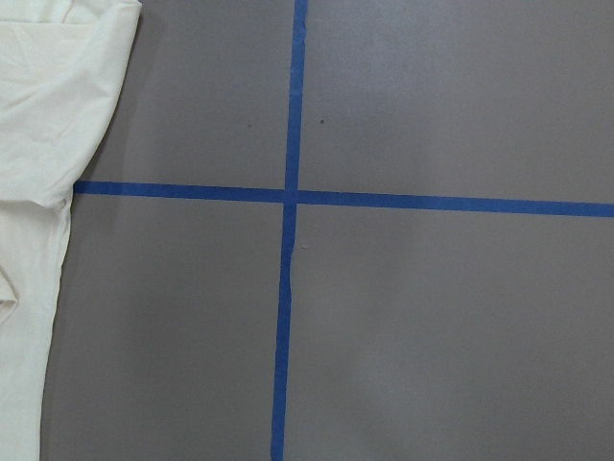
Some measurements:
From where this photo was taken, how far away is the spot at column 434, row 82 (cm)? I'd estimate 33.1 cm.
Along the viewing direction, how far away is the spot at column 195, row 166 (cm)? Estimated at 33.5 cm.
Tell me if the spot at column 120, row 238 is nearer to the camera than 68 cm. Yes.
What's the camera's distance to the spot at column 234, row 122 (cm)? About 33.4 cm.
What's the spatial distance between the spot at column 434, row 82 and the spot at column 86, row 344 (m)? They're about 0.327 m apart.
